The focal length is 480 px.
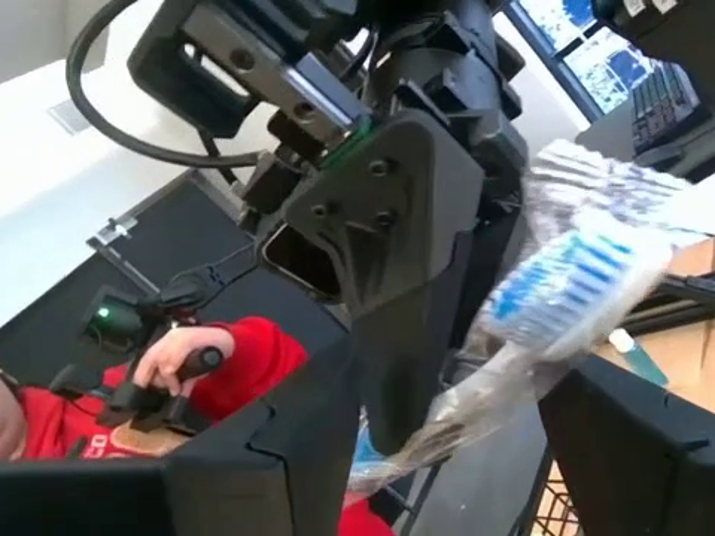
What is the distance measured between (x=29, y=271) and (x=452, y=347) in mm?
3200

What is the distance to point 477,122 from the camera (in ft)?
0.512

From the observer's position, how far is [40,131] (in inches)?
123.01

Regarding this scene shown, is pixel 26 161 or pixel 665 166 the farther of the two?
pixel 26 161

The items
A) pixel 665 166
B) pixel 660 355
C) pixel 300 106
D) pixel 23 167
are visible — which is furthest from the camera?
pixel 23 167

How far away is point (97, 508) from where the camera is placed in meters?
0.037

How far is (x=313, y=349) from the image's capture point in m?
2.337

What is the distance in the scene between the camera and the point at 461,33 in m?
0.183

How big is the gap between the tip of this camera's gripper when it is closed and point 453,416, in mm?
16

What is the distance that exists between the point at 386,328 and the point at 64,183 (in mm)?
3458

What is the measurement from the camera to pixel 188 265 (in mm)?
2137

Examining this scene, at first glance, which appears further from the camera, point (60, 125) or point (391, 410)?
point (60, 125)

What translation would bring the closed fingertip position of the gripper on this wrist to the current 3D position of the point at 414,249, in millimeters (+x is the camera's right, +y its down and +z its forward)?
(-7, -23, 20)

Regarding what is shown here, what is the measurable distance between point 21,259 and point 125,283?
1231mm

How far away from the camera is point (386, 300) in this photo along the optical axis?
0.132 meters

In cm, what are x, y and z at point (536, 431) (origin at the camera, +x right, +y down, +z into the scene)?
(77.1, 70.1, 199.1)

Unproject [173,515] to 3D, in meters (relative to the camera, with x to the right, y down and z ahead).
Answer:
(-0.013, 0.018, 0.037)

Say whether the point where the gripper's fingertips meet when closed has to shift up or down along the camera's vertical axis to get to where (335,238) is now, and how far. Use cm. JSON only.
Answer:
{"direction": "up", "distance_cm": 2.7}

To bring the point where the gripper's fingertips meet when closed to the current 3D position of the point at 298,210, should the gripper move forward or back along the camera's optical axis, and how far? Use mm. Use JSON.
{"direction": "forward", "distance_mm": 43}

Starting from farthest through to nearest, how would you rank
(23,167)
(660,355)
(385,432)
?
(23,167) > (660,355) > (385,432)

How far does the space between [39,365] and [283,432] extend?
197.3 cm

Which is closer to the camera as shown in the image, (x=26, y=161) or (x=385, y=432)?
(x=385, y=432)

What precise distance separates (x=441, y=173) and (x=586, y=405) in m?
0.072

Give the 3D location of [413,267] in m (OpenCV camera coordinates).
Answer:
(0.015, 0.000, 0.127)

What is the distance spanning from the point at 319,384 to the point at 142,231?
7.227 ft

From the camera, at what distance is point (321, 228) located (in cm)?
15.2

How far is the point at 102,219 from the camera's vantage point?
308.5 centimetres
